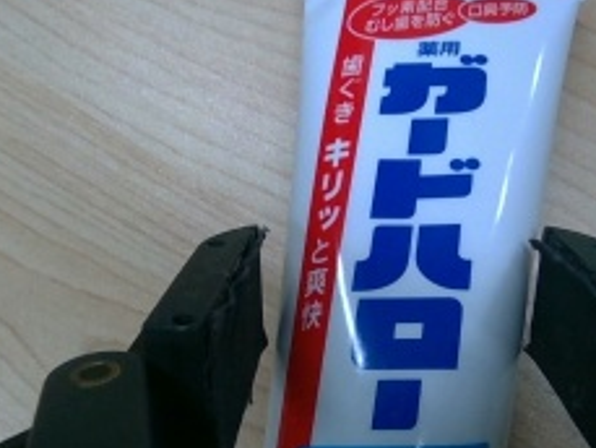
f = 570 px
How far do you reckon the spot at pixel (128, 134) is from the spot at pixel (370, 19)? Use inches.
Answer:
2.6 inches
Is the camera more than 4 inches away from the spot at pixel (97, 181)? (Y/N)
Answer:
Y
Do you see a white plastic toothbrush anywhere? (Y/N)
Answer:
N
